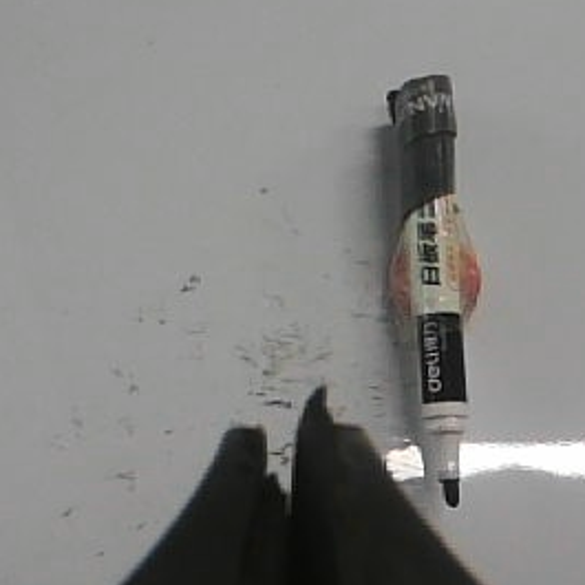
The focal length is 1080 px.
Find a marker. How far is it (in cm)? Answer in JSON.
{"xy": [433, 261], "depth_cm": 34.0}
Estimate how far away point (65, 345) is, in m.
0.358
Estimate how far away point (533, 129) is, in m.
0.378
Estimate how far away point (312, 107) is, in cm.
37.9
